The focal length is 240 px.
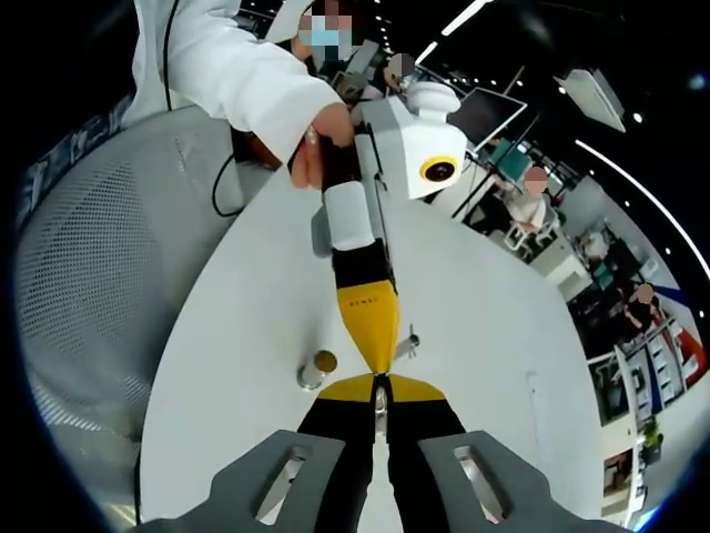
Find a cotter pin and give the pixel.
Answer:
(379, 398)

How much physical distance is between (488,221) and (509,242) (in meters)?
0.314

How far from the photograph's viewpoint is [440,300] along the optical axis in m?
0.380

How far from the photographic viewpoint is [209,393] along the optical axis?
0.516 feet

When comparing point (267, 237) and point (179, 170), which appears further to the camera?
point (267, 237)

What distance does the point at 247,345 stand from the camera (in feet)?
0.674

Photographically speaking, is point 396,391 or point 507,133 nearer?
point 396,391

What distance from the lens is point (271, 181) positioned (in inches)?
14.88

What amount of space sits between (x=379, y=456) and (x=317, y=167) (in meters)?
0.269

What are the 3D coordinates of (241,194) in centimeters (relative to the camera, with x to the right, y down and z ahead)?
(-19.3, -11.8, 31.0)

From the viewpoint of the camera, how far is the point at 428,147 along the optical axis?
13.1 cm

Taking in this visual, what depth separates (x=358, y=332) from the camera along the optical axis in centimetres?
10.7

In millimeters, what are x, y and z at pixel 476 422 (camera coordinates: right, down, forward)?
(151, 210, 256)

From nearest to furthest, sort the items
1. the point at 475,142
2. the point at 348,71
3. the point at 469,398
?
the point at 469,398
the point at 475,142
the point at 348,71

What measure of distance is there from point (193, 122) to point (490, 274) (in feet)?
2.120

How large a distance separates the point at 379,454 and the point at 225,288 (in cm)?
24.3

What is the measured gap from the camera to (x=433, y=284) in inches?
15.64

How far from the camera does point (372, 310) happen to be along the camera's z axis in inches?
4.16
